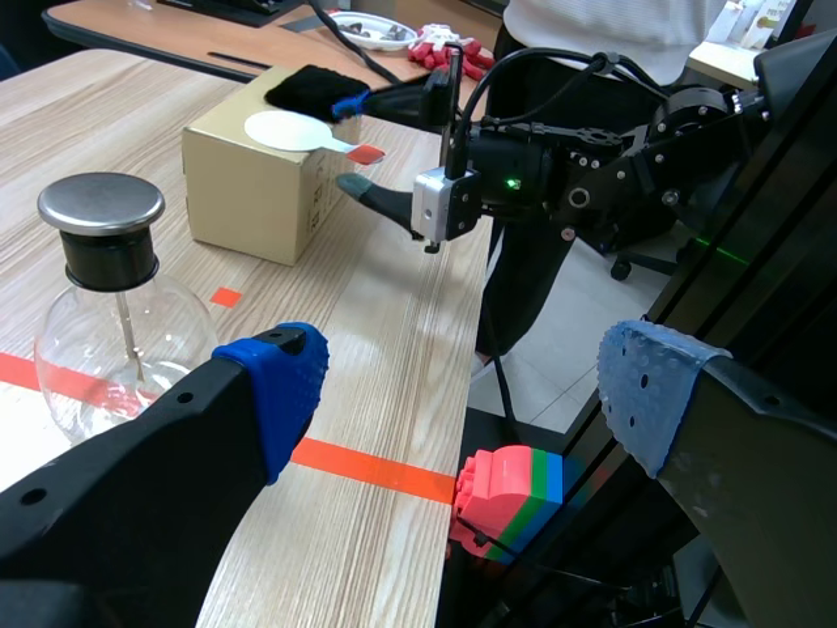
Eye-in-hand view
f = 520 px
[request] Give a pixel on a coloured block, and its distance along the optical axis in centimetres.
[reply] (510, 503), 29.3cm
